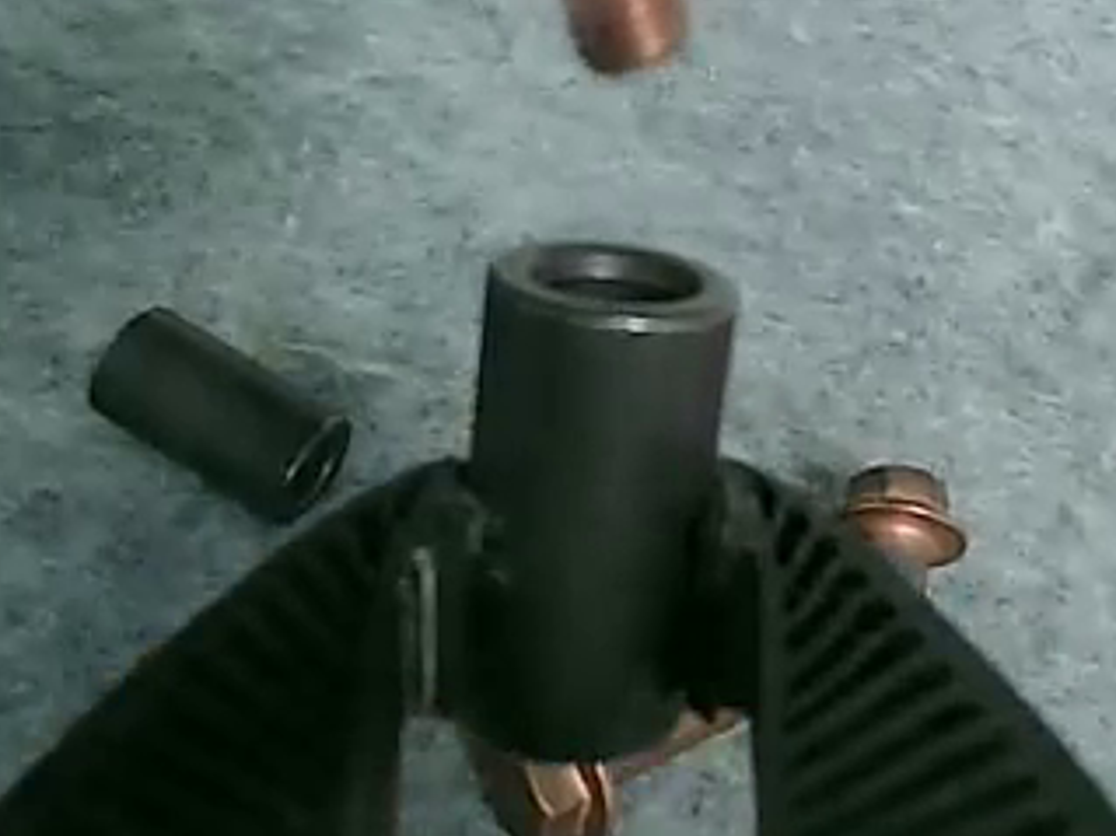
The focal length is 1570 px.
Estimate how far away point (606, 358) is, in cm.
11.4
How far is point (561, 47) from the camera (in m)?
0.315
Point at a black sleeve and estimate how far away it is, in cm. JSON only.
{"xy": [606, 421], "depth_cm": 11.5}
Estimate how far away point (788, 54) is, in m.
0.333
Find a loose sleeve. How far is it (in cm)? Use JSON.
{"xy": [211, 411], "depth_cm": 22.0}
